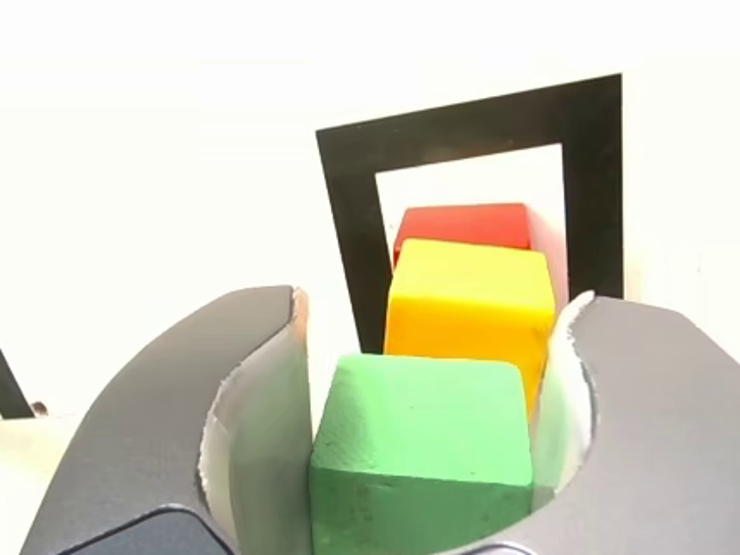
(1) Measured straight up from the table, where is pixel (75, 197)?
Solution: Its height is 0.0 inches.
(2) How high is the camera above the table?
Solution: It's 9.2 inches up.
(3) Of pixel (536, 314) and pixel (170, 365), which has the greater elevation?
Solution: Pixel (170, 365) is higher.
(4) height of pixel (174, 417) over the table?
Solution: Its height is 6.7 inches.
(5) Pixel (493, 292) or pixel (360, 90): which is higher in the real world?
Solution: It's pixel (493, 292).
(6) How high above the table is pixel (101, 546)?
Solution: Its height is 7.5 inches.
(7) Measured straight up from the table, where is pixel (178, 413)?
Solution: Its height is 6.7 inches.
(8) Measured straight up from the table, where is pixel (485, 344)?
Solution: It's 3.1 inches up.
